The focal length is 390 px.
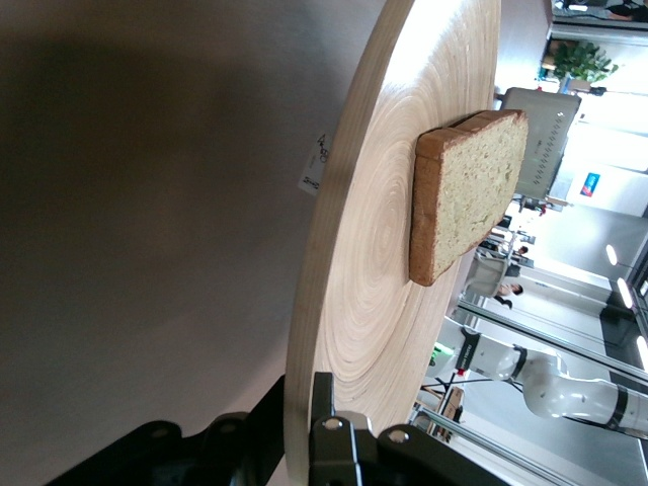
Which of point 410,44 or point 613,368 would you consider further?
point 613,368

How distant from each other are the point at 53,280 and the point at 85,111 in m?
0.07

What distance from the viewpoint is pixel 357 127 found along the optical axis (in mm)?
104

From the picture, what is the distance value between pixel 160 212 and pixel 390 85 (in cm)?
12.5

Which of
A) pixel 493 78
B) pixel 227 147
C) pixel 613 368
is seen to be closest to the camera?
pixel 227 147

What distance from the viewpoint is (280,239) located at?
0.30 metres

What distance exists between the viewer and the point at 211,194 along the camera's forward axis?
8.76 inches

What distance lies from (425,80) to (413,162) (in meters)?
0.04

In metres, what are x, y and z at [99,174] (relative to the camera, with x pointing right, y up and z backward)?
(-0.095, 0.030, -0.162)

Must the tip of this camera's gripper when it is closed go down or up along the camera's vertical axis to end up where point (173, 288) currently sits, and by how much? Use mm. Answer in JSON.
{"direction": "up", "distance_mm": 39}

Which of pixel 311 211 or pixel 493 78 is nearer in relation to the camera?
pixel 493 78

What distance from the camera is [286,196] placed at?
0.29 m

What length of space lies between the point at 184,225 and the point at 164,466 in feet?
0.44

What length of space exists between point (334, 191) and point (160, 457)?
84 mm

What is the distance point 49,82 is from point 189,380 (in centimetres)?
19.2

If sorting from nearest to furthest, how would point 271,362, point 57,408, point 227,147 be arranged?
point 57,408 < point 227,147 < point 271,362

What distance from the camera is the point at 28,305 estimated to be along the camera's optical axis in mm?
154

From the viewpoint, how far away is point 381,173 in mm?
162

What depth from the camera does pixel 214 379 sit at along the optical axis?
285 millimetres

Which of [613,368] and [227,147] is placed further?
[613,368]

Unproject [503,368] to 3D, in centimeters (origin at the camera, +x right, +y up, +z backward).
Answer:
(48.4, -33.1, -107.0)

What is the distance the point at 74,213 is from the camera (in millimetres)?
158

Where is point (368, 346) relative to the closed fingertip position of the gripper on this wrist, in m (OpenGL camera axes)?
(0.032, 0.009, -0.047)

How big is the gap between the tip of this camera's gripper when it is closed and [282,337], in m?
0.20

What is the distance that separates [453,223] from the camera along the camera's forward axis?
0.22 meters

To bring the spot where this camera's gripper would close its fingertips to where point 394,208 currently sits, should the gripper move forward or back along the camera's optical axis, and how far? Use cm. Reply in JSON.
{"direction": "forward", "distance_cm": 2.2}

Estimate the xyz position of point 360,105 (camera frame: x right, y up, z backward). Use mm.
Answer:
(9, 38, -105)
